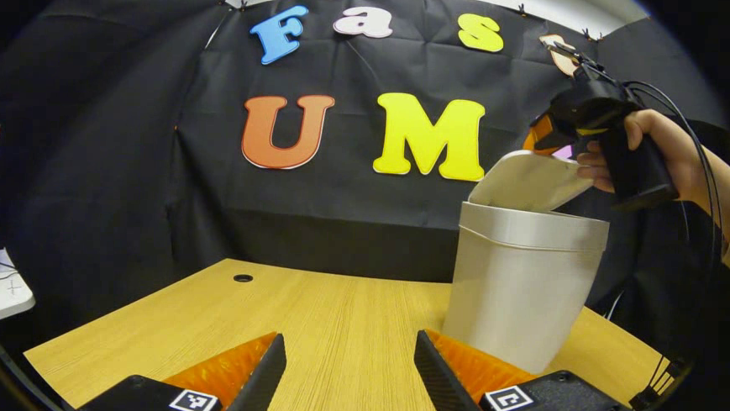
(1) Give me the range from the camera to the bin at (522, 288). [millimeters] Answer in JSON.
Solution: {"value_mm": 277}
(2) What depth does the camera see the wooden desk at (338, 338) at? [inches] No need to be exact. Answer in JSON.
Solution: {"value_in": 17}
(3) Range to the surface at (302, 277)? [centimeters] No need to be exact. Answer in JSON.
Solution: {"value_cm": 70}
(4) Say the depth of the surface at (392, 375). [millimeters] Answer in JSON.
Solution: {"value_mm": 324}
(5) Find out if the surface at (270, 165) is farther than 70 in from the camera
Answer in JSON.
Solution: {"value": false}
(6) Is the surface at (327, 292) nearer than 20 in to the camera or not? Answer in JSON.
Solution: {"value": false}
